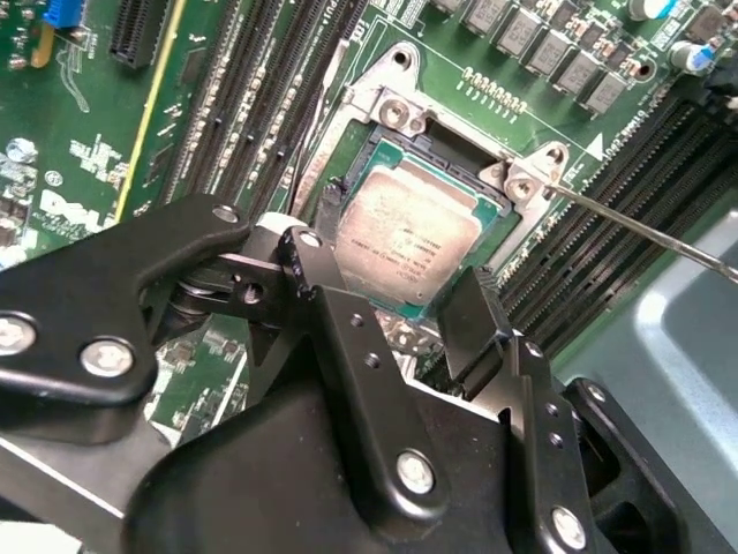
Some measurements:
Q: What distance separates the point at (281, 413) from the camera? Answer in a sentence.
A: In camera coordinates, the point at (281, 413) has a depth of 6.9 cm.
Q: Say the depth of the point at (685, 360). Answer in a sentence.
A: Seen from the camera, the point at (685, 360) lies at a depth of 14.8 cm.
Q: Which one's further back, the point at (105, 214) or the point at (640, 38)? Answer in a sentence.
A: For the point at (105, 214) versus the point at (640, 38), the deeper object is the point at (105, 214).
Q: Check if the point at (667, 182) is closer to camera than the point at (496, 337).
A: Nope
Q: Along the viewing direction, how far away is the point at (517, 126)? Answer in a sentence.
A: The point at (517, 126) lies at roughly 13.8 cm from the camera.
